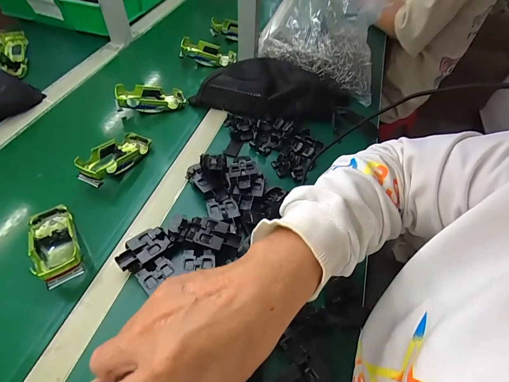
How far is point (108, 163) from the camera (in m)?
0.508
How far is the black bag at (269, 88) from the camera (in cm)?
63.4
